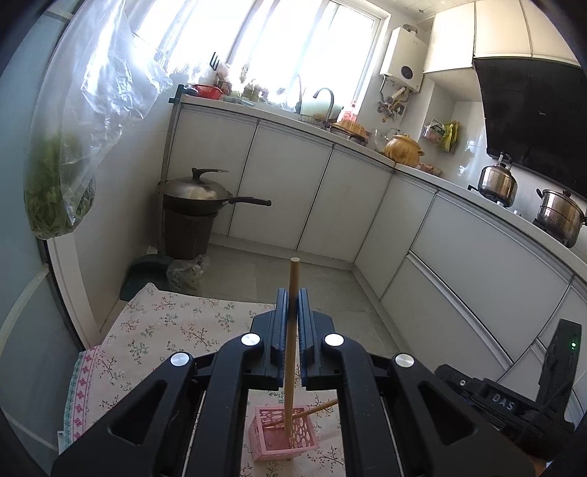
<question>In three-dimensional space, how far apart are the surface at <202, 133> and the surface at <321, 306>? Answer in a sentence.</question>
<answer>A straight line from the surface at <202, 133> to the surface at <321, 306> would be 103.2 cm long.</answer>
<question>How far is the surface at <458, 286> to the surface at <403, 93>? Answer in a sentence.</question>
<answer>Taking depth into account, the surface at <458, 286> and the surface at <403, 93> are 154.8 cm apart.</answer>
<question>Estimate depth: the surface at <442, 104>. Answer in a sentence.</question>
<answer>Seen from the camera, the surface at <442, 104> lies at a depth of 122.4 cm.</answer>
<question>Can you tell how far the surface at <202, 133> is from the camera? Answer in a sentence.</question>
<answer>The distance between the lens and the surface at <202, 133> is 93.9 cm.</answer>
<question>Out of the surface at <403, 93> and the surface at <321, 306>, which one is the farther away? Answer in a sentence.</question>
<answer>Between the surface at <403, 93> and the surface at <321, 306>, the more distant from the lens is the surface at <403, 93>.</answer>
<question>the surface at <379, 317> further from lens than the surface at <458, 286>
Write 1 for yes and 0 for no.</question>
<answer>1</answer>
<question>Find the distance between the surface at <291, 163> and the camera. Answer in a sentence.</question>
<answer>From where the picture was taken, the surface at <291, 163> is about 109.1 cm away.</answer>
